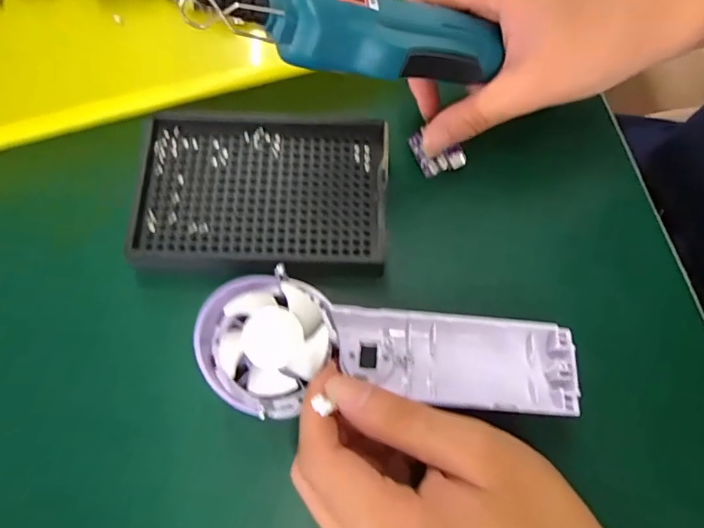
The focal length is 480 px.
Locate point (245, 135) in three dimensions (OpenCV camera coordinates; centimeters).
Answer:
(-6.2, -7.6, 28.2)

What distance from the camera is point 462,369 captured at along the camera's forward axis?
239 mm

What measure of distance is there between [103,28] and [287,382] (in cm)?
27.9

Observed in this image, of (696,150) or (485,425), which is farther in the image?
(696,150)

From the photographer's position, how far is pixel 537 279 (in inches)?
13.05

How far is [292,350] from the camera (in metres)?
0.210

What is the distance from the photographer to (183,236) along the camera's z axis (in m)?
0.260

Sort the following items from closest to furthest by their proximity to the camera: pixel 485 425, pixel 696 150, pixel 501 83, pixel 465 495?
1. pixel 465 495
2. pixel 485 425
3. pixel 501 83
4. pixel 696 150

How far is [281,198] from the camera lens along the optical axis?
0.271 metres

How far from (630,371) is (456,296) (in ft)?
0.382

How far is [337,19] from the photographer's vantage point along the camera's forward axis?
19.6 cm

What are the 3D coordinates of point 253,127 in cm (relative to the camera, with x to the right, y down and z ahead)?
(-5.7, -8.0, 28.1)

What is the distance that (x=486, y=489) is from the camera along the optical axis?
0.174 meters

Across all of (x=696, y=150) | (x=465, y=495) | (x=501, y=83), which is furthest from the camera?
(x=696, y=150)

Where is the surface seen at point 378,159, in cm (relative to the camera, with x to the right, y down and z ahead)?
(1.6, -6.1, 27.9)

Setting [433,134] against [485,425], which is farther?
[433,134]

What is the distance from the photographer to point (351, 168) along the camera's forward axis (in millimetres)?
280

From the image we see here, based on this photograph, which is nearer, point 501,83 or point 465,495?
point 465,495

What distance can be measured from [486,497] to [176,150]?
0.776ft

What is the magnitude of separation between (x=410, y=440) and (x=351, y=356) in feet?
0.191

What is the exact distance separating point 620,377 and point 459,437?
0.566 feet

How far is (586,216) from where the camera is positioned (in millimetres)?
331
